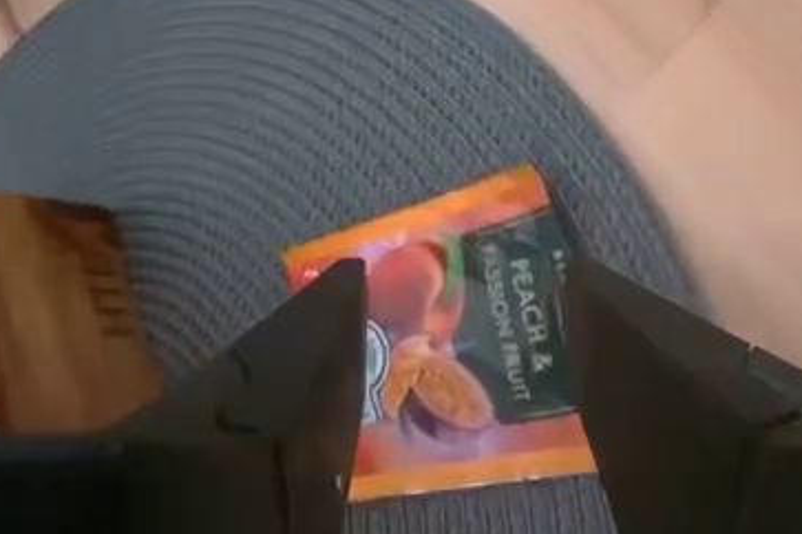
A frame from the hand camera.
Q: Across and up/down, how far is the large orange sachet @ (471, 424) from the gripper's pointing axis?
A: 0.4 centimetres to the right and 5.3 centimetres down
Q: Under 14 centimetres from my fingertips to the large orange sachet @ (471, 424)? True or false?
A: True
